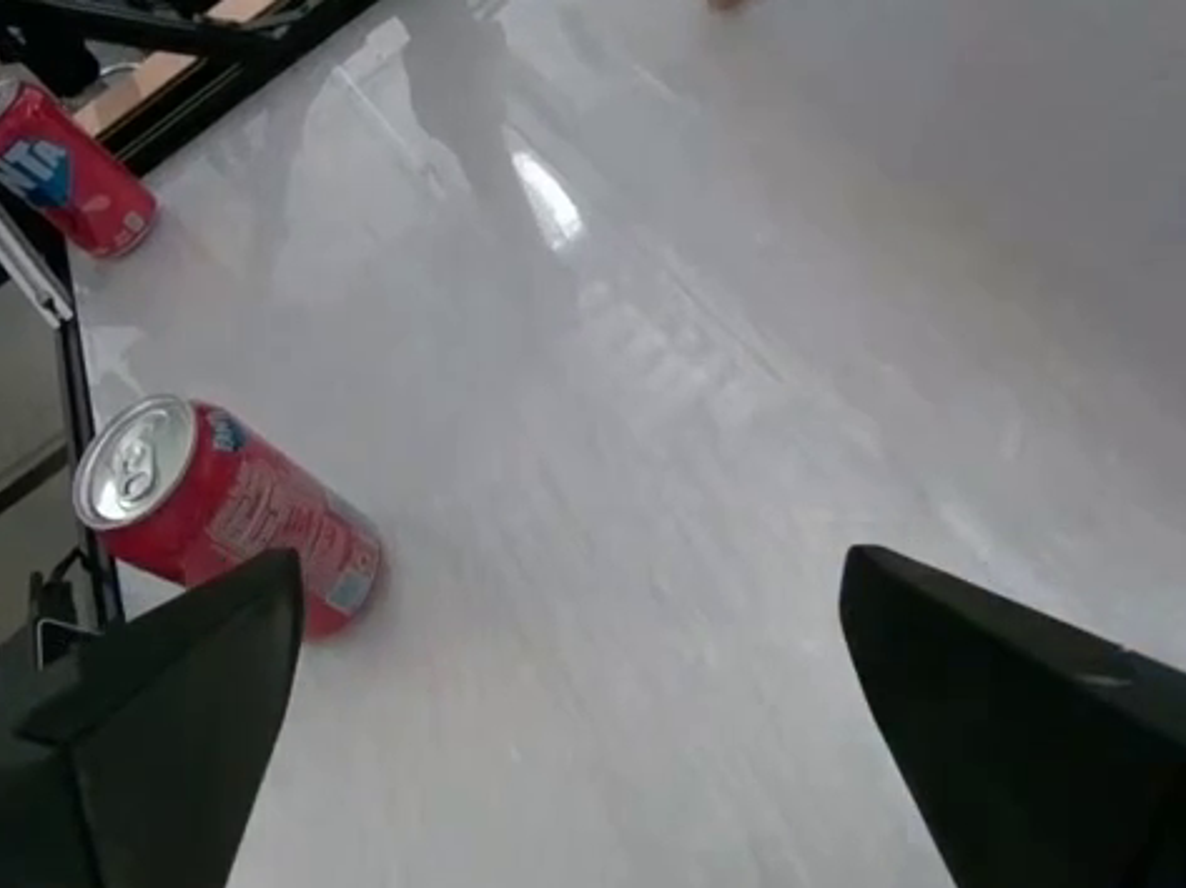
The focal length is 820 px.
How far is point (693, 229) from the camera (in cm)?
39.9
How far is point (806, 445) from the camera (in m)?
0.324
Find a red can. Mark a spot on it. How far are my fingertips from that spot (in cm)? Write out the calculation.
Where the fingertips would meet: at (583, 590), depth ≈ 10.9 cm
Red can: at (23, 139), depth ≈ 52.4 cm
Ahead = object depth − fingertip depth = 52.4 − 10.9 = 41.5 cm
Right of the fingertips ≈ -32.0 cm
Down from the fingertips ≈ -21.9 cm
Total distance = √(ahead² + right² + down²) = √(41.5² + (-32.0)² + (-21.9)²) = 56.8 cm
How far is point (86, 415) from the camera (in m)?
0.539
